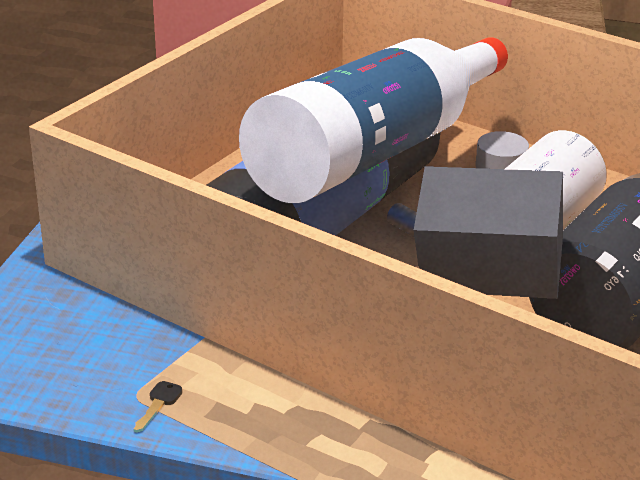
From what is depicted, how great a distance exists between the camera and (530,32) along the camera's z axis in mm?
1162

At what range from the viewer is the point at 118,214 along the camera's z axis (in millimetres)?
969

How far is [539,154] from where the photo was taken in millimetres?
1064

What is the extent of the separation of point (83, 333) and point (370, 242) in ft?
0.79

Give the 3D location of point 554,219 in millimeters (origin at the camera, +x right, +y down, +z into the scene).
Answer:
(148, -13, 859)

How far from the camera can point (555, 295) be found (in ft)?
2.94

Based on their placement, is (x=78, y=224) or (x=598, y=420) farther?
(x=78, y=224)

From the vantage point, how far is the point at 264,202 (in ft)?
3.18

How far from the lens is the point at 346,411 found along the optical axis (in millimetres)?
908

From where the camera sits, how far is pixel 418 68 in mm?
1001

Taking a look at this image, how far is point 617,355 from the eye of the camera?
0.77 metres

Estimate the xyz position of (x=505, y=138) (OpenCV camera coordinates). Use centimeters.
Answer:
(16.0, -8.8, 117.4)

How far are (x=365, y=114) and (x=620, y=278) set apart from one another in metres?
0.20

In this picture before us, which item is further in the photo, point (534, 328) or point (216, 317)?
point (216, 317)

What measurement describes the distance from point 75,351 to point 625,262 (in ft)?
1.26

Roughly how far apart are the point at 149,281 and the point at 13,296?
0.363ft

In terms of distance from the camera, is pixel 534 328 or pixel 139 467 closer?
pixel 534 328
